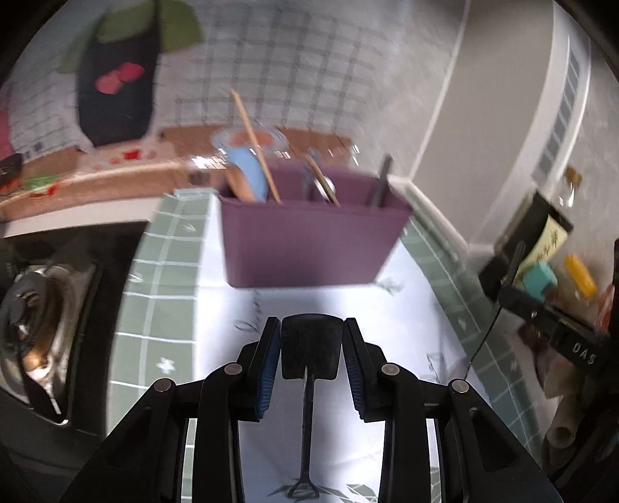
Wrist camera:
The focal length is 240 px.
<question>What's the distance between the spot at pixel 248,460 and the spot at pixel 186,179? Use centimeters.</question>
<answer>37.4 centimeters or so.</answer>
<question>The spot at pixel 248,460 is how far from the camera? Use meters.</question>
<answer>0.129 meters or so.</answer>
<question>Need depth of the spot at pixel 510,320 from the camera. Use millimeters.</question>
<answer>Roughly 250 millimeters from the viewpoint.</answer>
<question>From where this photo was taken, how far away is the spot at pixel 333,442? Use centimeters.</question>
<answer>It's about 15.3 centimeters away.</answer>
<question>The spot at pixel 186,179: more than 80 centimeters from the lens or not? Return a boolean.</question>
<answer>false</answer>
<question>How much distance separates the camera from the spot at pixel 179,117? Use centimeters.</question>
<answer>Around 26.1 centimeters.</answer>
